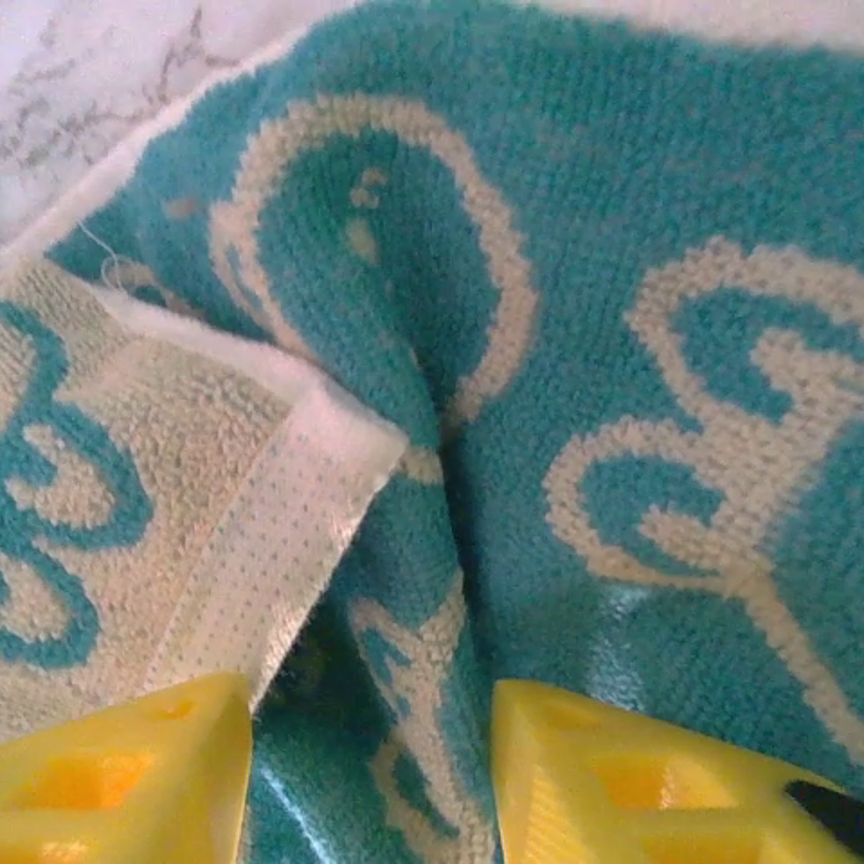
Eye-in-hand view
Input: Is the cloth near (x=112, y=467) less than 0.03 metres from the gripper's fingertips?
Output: nope
